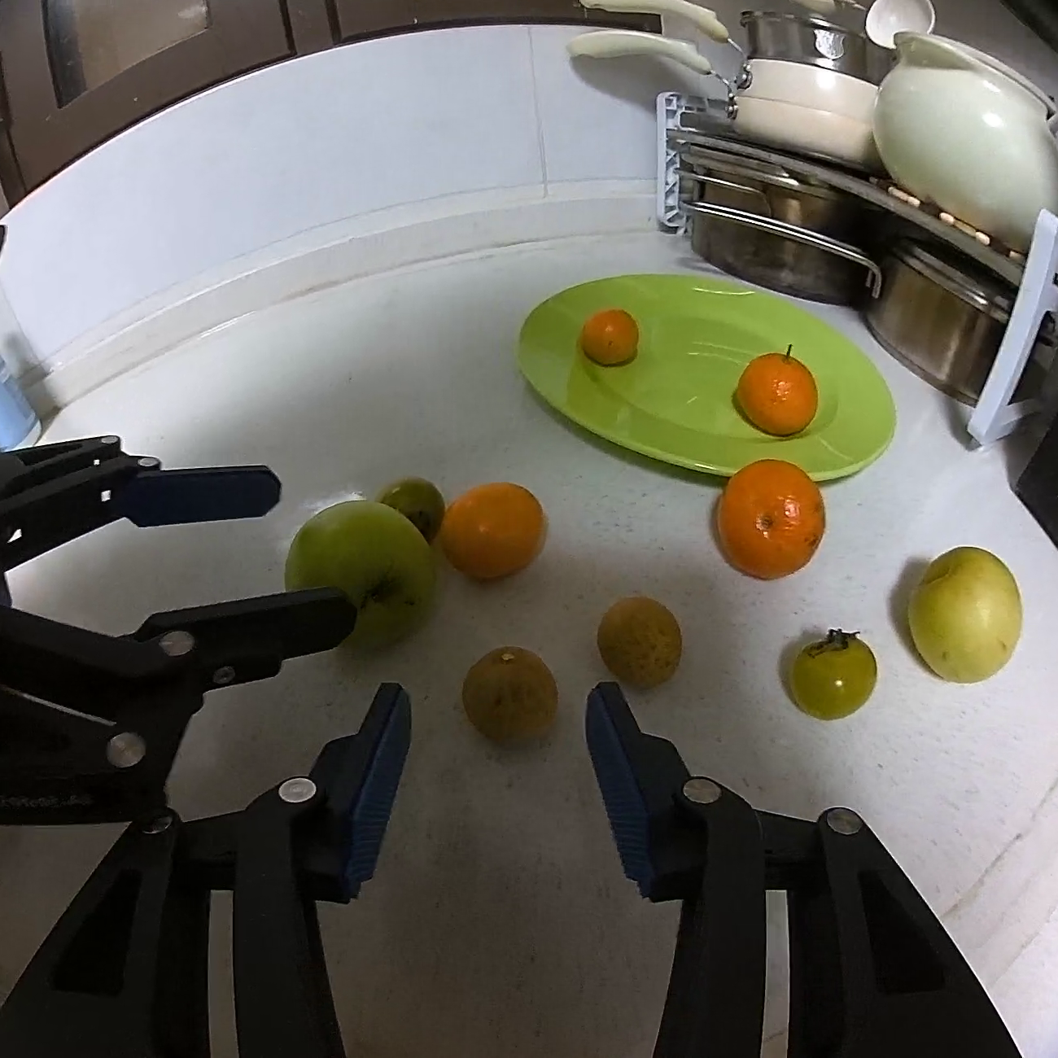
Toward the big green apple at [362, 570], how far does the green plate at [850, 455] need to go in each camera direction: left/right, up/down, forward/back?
7.9in left, 2.0in down, 1.5in back
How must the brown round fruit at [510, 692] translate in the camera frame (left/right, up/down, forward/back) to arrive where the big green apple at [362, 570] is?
1.7in left, 1.3in up, 0.4in forward
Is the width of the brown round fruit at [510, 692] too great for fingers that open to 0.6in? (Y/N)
Y
